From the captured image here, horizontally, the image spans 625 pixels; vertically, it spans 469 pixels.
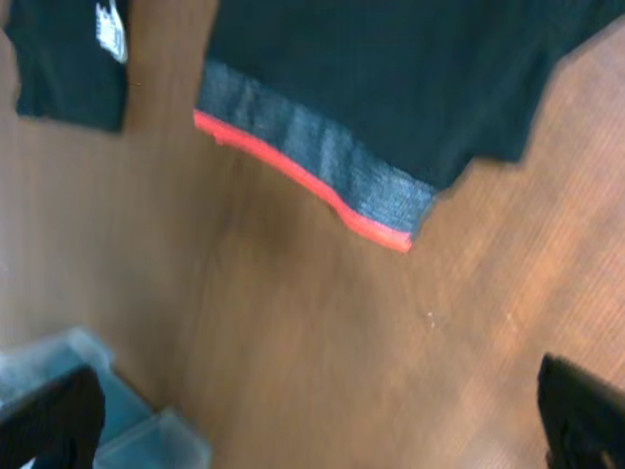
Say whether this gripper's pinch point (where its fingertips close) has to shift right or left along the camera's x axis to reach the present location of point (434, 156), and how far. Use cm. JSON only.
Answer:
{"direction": "right", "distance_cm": 6.9}

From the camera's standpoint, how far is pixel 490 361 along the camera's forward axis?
0.284 meters

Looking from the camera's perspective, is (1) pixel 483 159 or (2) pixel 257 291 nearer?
(1) pixel 483 159

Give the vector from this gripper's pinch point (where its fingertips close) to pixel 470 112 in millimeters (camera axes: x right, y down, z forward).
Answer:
(85, -98, 126)

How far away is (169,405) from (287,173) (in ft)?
1.064

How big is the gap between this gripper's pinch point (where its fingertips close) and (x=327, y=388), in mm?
282

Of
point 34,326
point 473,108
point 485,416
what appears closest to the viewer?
point 473,108

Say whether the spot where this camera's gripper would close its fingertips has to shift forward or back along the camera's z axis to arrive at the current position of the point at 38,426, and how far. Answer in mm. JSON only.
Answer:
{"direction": "back", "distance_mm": 28}

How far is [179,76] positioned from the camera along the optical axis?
350 millimetres

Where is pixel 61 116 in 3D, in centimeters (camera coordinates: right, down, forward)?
(-23.9, -11.2, 39.5)

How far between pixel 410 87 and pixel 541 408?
0.603ft

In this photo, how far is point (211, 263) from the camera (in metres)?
0.388

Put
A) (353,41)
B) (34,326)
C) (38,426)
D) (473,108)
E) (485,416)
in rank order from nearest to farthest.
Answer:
1. (38,426)
2. (473,108)
3. (353,41)
4. (485,416)
5. (34,326)

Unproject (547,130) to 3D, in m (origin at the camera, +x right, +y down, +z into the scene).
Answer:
(0.129, -0.057, 0.234)

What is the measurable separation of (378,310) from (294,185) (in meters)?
0.113

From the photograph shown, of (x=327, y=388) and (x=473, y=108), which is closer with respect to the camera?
(x=473, y=108)

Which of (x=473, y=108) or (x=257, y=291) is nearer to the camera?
(x=473, y=108)

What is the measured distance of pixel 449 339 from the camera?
0.294m

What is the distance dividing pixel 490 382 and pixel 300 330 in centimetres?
15.0

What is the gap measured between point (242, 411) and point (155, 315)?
13.6cm

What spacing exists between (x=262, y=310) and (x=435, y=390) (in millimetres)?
155

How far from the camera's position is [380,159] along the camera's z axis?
0.795 ft

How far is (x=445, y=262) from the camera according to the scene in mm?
281

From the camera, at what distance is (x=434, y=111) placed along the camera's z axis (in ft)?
0.745

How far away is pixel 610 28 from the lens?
0.678ft

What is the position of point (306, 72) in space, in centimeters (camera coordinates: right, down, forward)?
(-0.4, -10.1, 26.1)

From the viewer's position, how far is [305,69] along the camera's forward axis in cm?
26.1
